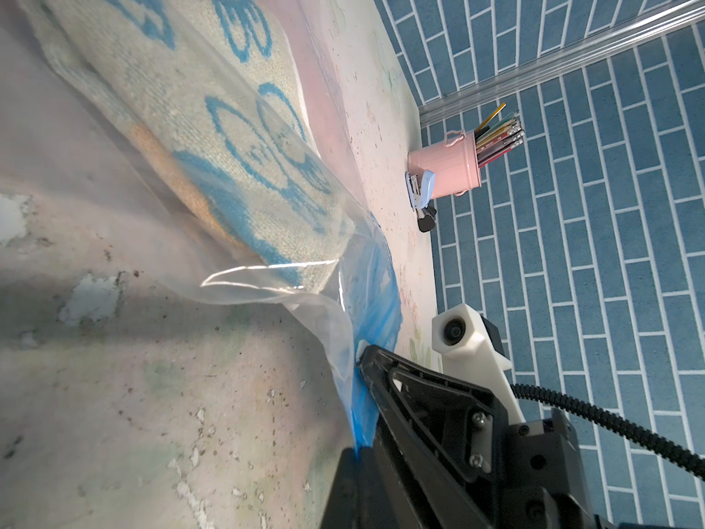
camera range to point column 678, row 162 = 52.9 cm
viewer distance to point column 695, row 39 = 54.8 cm
point column 592, row 153 distance to camera = 59.6 cm
3D dist point column 695, row 39 to point column 27, row 409 = 94.5 cm
